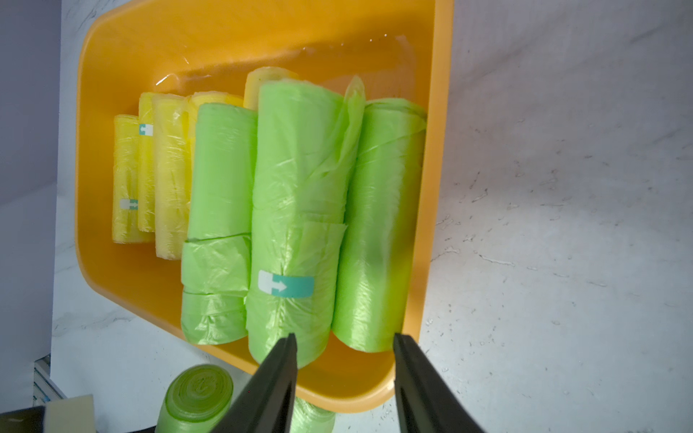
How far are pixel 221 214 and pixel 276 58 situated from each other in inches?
6.49

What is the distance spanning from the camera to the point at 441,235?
177mm

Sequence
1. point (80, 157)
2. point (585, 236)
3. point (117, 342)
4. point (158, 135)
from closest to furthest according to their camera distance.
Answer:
point (585, 236) → point (158, 135) → point (80, 157) → point (117, 342)

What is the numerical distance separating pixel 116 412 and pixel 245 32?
525mm

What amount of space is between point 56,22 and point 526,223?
2.434 feet

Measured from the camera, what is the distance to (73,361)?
423mm

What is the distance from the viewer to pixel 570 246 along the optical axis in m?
0.147

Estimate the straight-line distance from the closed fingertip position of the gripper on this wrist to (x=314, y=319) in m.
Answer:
0.033

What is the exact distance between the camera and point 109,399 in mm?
375

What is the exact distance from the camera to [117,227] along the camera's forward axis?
0.842ft

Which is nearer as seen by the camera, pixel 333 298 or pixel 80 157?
pixel 333 298

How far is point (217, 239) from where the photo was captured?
5.22 inches

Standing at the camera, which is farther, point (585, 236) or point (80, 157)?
point (80, 157)

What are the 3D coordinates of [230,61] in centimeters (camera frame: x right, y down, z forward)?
(-11.4, -14.2, 24.8)

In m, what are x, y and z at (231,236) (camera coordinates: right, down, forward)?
(-0.061, 0.013, 0.133)

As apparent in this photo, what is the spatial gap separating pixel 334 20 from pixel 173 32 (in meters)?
0.154

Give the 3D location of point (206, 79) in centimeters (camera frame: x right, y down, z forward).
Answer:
(-14.9, -13.5, 26.6)

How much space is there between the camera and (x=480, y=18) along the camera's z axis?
0.538 feet

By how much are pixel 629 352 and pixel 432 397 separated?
0.160 m

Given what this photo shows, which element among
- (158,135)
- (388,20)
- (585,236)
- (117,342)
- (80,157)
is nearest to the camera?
(585,236)

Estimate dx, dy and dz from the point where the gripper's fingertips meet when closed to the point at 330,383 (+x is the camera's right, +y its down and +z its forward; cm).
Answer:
(-0.7, 4.4, 4.8)

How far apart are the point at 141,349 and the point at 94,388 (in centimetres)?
16.5

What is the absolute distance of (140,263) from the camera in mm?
266

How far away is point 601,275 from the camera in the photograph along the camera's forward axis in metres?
0.142

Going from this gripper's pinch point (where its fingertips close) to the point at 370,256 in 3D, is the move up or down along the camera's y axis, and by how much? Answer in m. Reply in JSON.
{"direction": "up", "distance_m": 0.028}

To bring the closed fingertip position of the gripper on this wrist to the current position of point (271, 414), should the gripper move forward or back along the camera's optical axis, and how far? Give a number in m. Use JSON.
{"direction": "back", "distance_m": 0.024}

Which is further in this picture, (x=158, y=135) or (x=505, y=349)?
(x=158, y=135)
